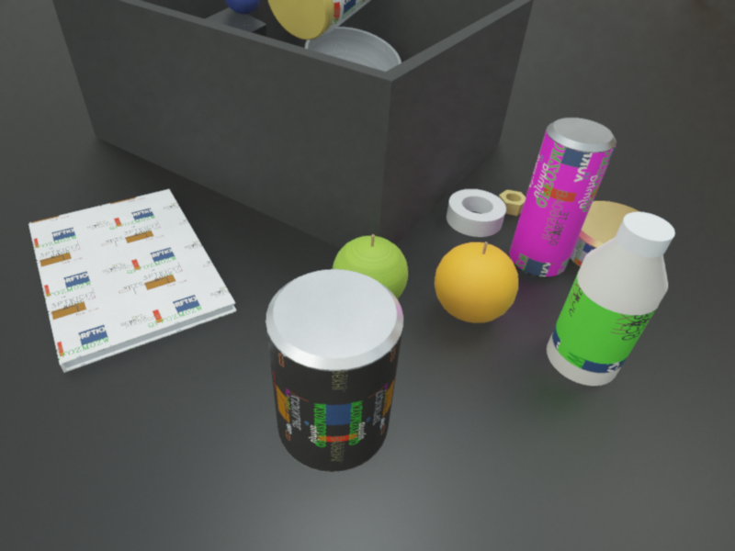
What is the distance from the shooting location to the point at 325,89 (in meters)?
0.402

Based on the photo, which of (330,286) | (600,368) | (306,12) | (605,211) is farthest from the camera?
(306,12)

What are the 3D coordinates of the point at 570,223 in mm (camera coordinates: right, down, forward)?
(168, -43, 433)

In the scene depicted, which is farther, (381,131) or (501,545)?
(381,131)

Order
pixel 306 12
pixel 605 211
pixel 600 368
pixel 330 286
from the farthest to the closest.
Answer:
pixel 306 12 > pixel 605 211 > pixel 600 368 > pixel 330 286

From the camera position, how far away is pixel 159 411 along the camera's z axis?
353 mm

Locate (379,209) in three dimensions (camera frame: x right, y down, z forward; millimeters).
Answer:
(10, -55, 440)

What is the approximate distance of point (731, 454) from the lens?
352 millimetres

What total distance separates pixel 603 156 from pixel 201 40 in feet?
1.124

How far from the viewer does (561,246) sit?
1.475ft

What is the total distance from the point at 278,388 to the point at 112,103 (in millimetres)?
441

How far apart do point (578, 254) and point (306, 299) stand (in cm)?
30.5

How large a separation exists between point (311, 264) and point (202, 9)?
0.419 metres

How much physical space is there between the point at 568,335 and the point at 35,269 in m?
0.441

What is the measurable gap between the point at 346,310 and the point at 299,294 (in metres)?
0.029

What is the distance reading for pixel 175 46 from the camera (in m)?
0.467

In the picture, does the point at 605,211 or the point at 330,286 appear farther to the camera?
the point at 605,211

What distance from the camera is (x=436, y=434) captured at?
0.351m

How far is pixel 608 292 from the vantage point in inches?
13.18

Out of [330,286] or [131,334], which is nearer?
[330,286]

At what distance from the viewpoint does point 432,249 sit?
0.501 m

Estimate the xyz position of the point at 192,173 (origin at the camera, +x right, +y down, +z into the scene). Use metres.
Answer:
(-0.188, -0.110, 0.560)

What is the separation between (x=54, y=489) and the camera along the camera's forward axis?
12.20 inches
